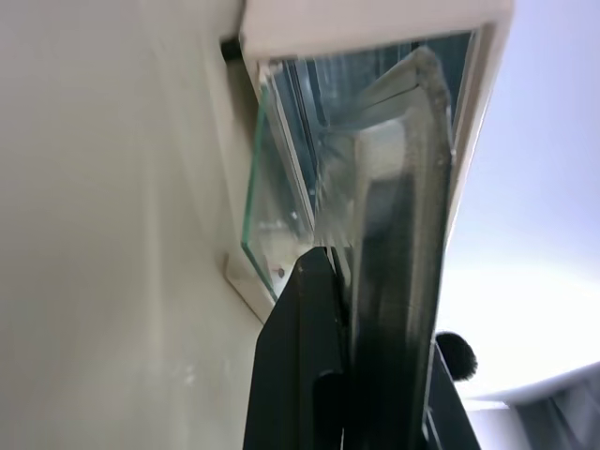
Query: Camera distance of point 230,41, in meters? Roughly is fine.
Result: approx. 0.25 meters
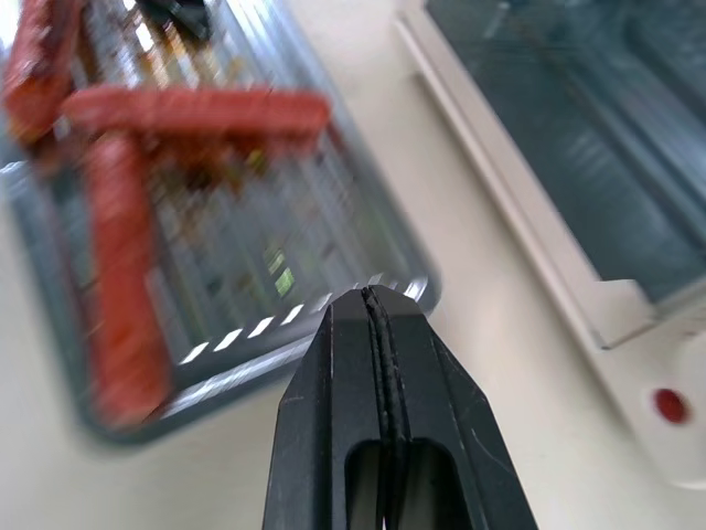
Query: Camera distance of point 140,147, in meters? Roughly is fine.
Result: approx. 0.17 meters
